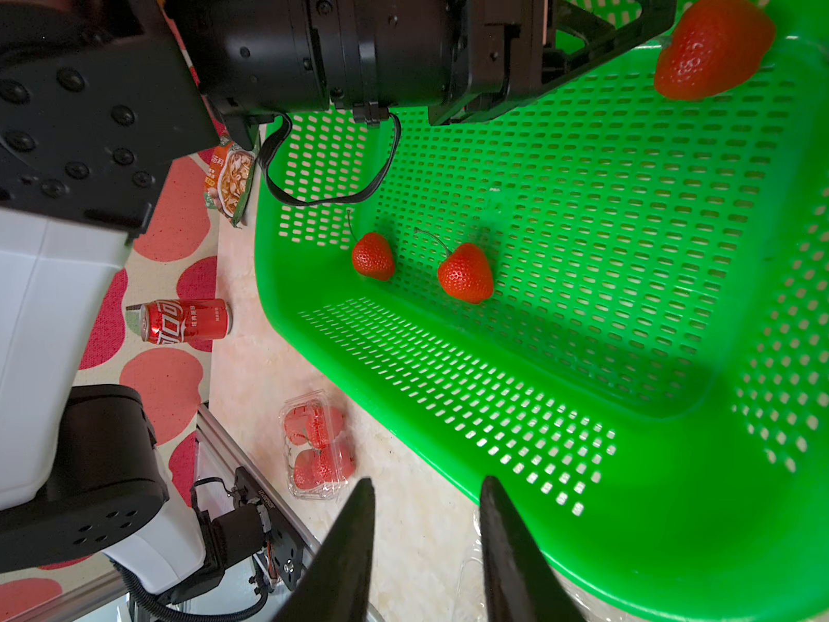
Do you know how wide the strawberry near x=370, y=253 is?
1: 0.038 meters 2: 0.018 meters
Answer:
1
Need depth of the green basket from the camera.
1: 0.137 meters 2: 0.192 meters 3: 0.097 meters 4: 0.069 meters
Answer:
2
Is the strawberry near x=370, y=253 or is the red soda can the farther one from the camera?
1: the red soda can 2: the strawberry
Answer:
1
